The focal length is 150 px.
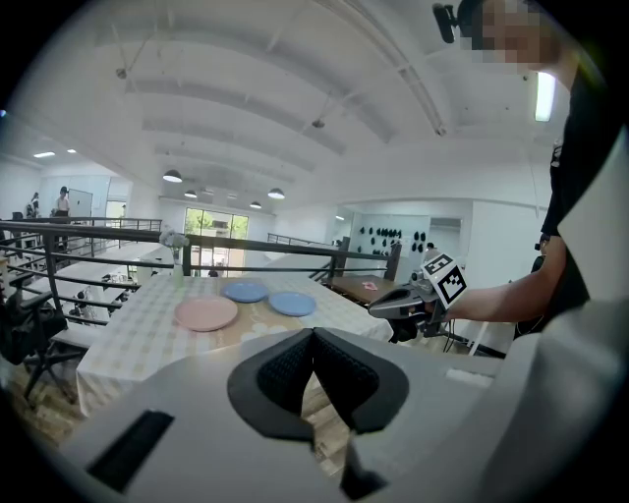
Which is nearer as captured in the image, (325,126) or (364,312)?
(364,312)

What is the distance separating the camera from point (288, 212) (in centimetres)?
591.2

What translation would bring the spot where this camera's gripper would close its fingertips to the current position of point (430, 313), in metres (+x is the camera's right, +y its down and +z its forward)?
(0.226, 0.065, 0.130)

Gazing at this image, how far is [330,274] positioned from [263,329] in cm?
128.0

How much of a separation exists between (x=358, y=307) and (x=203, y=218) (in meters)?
6.859

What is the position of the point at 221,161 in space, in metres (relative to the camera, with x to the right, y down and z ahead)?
(-2.949, -2.997, 3.874)

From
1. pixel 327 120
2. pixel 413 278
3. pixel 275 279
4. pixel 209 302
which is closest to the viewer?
pixel 413 278

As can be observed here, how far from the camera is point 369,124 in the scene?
2254mm

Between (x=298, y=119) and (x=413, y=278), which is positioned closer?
(x=413, y=278)

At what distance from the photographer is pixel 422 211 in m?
3.608

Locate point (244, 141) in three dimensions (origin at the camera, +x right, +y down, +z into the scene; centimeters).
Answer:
(-186.7, -304.9, 323.4)

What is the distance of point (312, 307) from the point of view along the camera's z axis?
2.390 ft

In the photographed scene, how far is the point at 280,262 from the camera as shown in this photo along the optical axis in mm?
2820

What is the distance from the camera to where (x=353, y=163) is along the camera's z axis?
3.611 meters

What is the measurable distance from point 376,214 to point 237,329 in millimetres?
5368

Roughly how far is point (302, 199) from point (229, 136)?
10.008 ft

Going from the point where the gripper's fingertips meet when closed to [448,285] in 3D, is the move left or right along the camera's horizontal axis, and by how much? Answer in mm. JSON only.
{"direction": "right", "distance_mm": 229}

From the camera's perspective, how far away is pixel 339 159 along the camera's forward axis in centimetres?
392.8

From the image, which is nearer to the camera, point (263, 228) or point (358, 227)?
point (358, 227)

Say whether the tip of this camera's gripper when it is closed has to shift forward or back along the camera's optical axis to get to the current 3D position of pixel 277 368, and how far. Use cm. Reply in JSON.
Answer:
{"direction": "back", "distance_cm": 4.3}

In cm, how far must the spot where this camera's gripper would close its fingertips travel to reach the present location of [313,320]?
59.2

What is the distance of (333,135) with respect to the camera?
2.961 m

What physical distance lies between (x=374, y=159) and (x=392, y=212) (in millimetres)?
1904

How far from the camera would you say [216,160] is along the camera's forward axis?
3781 millimetres

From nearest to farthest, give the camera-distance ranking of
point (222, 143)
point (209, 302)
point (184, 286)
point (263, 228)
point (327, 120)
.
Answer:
point (209, 302) < point (184, 286) < point (327, 120) < point (222, 143) < point (263, 228)

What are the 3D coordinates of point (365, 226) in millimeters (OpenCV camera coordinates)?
(1921, -1052, 5318)

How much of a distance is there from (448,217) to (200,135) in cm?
697.2
